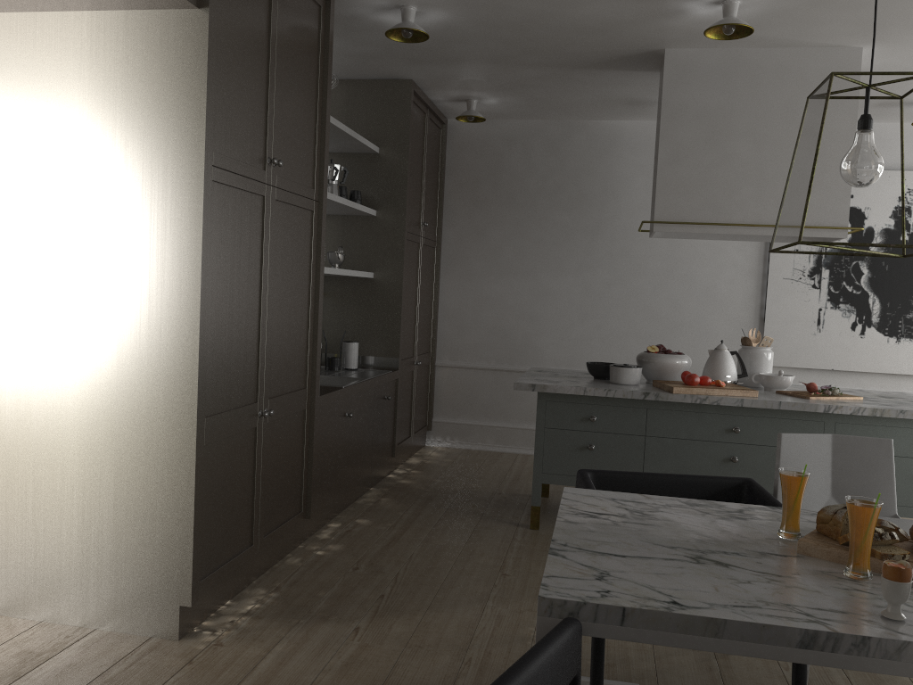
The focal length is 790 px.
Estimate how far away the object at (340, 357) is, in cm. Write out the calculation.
Opposite edges: (343, 331), (343, 369)
Real span ≈ 22.2 cm
Span in pixels = 369 − 331 = 38 px
Distance = focal length × real span ÷ span in pixels = 790 × 22.2 ÷ 38 = 461.5 cm
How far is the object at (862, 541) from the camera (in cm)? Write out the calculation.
Opposite edges: (864, 496), (861, 579)
Real span ≈ 17.0 cm
Span in pixels = √((864 − 861)² + (579 − 496)²) = 83 px
Distance = focal length × real span ÷ span in pixels = 790 × 17.0 ÷ 83 = 161.8 cm
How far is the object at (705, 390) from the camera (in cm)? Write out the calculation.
Opposite edges: (653, 386), (758, 392)
Real span ≈ 50.1 cm
Span in pixels = √((758 − 653)² + (392 − 386)²) = 105 px
Distance = focal length × real span ÷ span in pixels = 790 × 50.1 ÷ 105 = 376.9 cm
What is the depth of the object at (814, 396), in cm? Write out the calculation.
Opposite edges: (777, 393), (862, 399)
Real span ≈ 41.2 cm
Span in pixels = √((862 − 777)² + (399 − 393)²) = 85 px
Distance = focal length × real span ÷ span in pixels = 790 × 41.2 ÷ 85 = 382.9 cm
